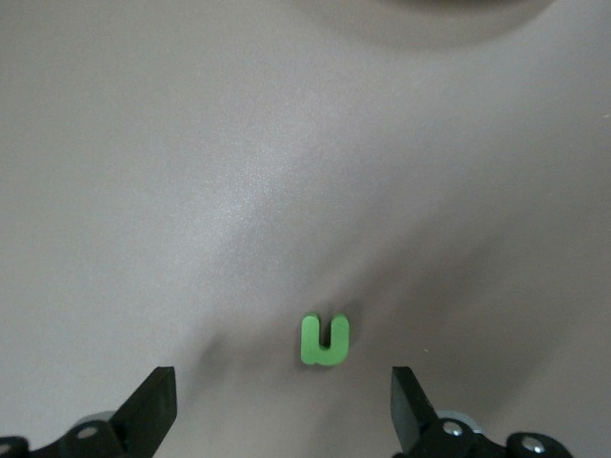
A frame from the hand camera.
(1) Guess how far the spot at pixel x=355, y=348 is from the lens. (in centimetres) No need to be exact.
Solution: 19 cm
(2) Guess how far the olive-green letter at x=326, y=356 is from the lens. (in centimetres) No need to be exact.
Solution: 18 cm
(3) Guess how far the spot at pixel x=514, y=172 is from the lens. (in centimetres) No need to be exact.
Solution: 19 cm
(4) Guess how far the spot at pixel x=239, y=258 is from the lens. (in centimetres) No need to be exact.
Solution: 19 cm
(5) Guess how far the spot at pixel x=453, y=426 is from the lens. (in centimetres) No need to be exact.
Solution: 10 cm
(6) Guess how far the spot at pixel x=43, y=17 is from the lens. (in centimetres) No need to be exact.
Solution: 19 cm
